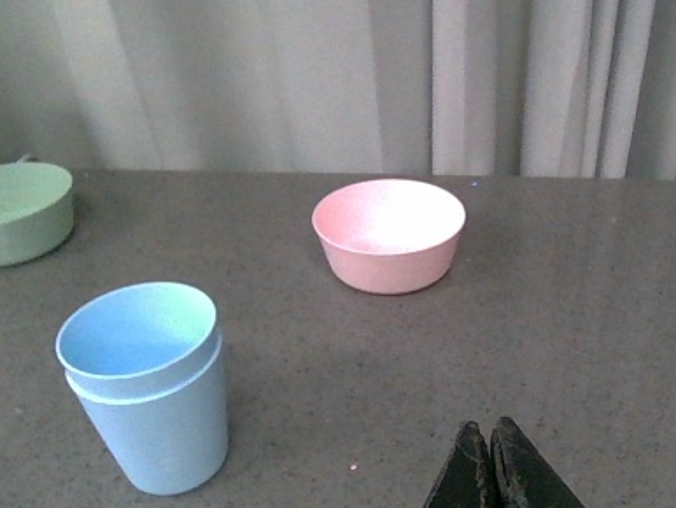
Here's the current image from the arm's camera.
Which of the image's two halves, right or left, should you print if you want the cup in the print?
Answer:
left
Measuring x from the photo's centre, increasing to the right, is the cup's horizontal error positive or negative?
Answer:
negative
